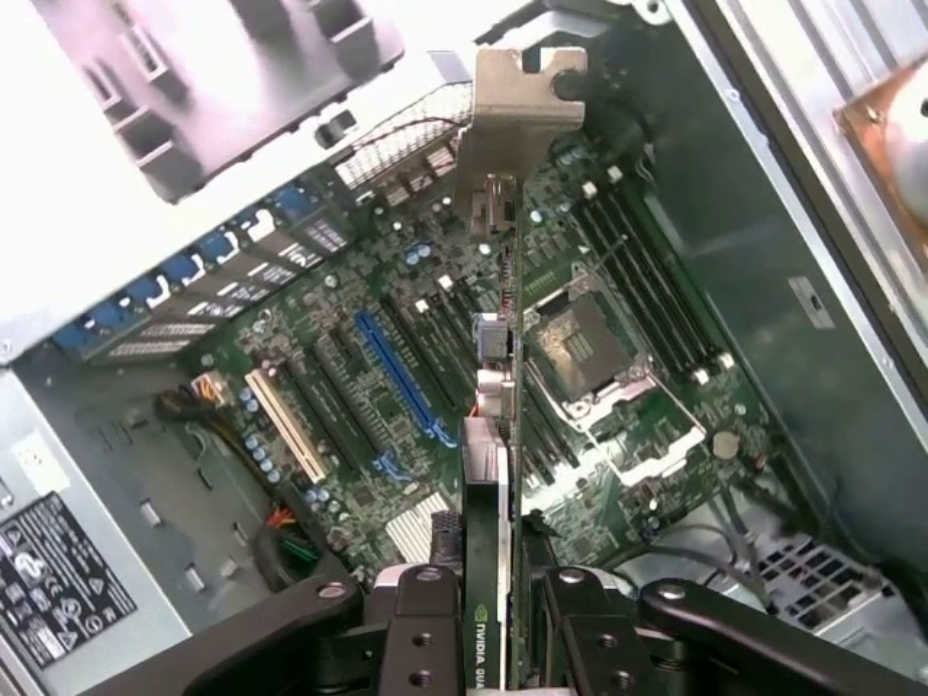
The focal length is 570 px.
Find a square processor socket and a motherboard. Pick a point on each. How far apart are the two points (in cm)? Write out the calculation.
Square processor socket: at (574, 340), depth ≈ 39.5 cm
Motherboard: at (342, 380), depth ≈ 39.2 cm
Difference in the image plane ≈ 16.2 cm
Depth difference = 39.5 − 39.2 = 0.3 cm
Straight-line distance = √(difference in the image plane² + depth difference²) = √(16.2² + 0.3²) = 16.2 cm
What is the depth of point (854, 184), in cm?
42.5
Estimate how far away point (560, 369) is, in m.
0.40
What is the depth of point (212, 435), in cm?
37.4
